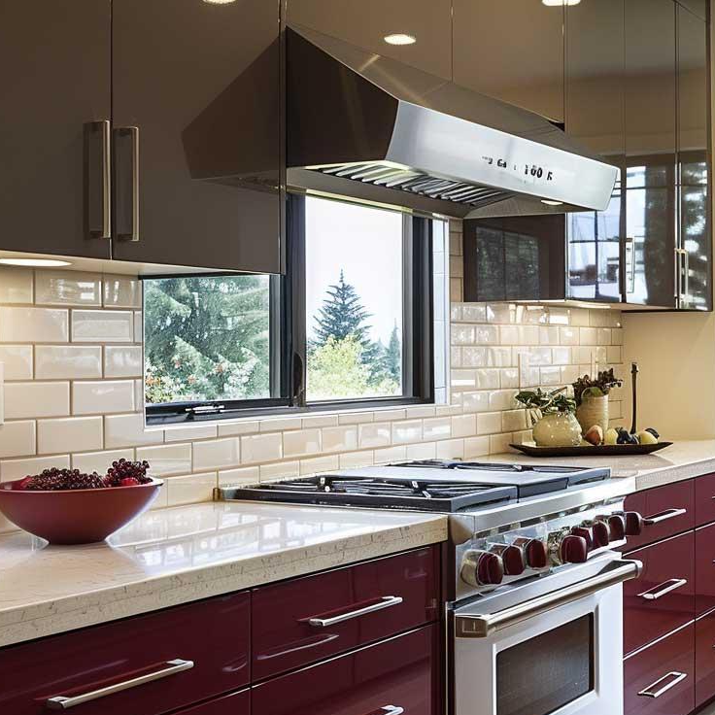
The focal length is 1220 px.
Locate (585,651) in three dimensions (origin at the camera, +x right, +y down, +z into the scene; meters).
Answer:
(0.58, 0.75, 3.07)

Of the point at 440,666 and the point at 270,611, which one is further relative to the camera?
the point at 440,666

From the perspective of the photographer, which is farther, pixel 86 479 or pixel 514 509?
pixel 514 509

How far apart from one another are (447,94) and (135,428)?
1.09m

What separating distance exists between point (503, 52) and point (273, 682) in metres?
2.00

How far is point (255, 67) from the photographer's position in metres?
2.47

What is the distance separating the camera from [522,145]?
10.2ft

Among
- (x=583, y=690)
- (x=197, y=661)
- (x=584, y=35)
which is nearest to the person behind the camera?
(x=197, y=661)

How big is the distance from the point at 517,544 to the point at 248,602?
0.88 metres

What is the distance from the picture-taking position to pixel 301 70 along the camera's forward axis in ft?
8.41

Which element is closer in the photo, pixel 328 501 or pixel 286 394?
pixel 328 501

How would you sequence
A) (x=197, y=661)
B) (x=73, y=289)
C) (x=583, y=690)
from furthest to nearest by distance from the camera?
(x=583, y=690), (x=73, y=289), (x=197, y=661)

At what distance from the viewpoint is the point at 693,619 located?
12.4 ft

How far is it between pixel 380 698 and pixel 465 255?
1823mm

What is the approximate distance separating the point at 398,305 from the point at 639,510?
3.19ft

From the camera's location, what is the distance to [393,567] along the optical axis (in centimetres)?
236

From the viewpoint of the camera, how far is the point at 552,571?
2.90 m

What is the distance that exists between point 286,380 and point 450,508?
883 millimetres

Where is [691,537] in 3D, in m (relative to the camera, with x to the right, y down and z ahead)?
(1.03, 0.56, 3.74)

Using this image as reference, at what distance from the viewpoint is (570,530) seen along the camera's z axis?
9.51 feet

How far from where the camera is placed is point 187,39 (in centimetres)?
229

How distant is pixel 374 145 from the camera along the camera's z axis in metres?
2.57

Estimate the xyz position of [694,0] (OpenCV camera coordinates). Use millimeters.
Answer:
(1323, -1403, 4793)
